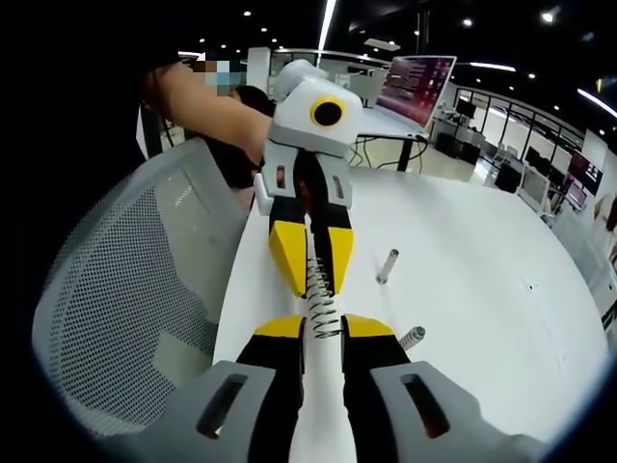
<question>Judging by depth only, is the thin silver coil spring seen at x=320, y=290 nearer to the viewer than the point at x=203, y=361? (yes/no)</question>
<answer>yes</answer>
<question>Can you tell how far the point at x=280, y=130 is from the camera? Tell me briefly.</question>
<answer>6 in from the camera.</answer>
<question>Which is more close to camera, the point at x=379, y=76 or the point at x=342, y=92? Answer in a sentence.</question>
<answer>It's the point at x=342, y=92.</answer>
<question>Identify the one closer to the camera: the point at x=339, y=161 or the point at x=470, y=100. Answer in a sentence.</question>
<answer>The point at x=339, y=161 is closer to the camera.</answer>
